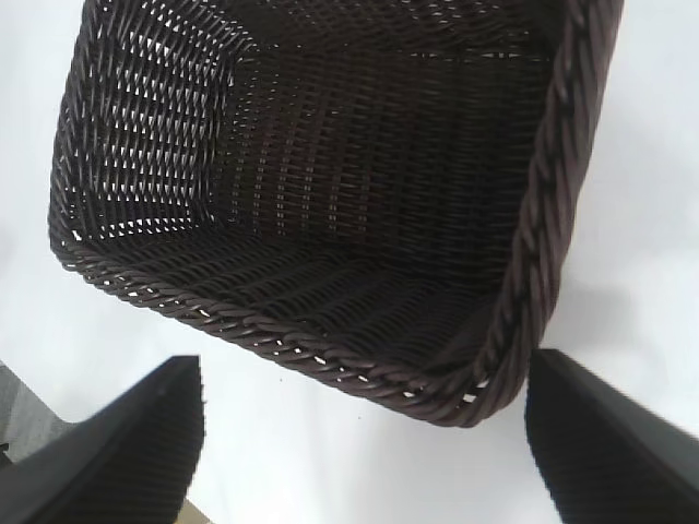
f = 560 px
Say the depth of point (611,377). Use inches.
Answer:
Point (611,377) sits about 10 in away.
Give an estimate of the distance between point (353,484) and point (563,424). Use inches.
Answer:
Around 9 in.
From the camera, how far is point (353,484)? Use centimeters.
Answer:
Roughly 32 cm from the viewpoint.
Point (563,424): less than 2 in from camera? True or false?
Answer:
false
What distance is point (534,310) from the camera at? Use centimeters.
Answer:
Around 17 cm.
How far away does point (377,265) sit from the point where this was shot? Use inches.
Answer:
Estimated at 12 in.
